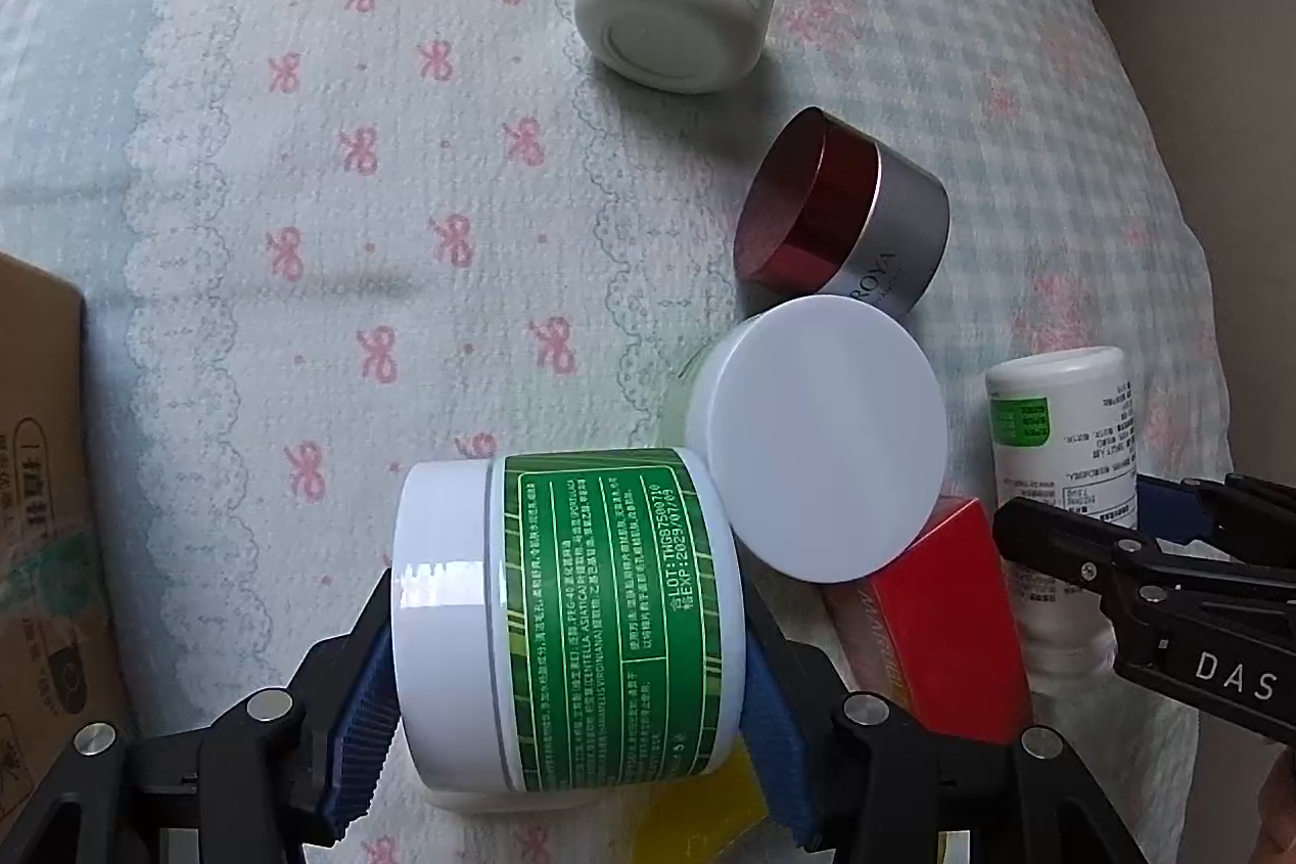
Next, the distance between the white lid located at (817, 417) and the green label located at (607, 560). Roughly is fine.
7 centimetres
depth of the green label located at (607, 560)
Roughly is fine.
10 centimetres
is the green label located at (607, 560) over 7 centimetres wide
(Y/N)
N
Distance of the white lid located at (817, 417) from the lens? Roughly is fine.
14 centimetres
